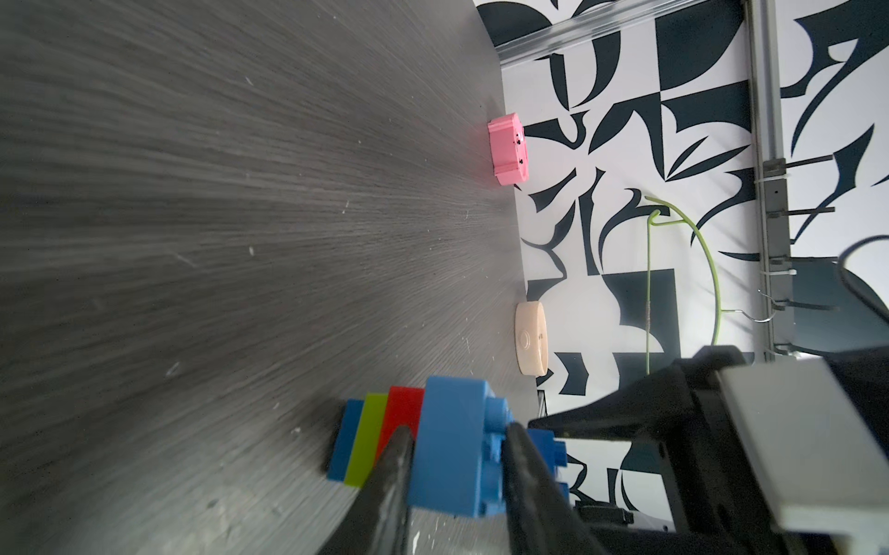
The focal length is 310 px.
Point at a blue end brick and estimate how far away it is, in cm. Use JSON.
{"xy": [464, 417], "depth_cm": 8.5}
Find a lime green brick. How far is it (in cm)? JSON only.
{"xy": [366, 449], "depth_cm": 13.5}
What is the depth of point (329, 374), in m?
0.147
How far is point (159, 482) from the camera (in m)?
0.086
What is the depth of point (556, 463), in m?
0.148
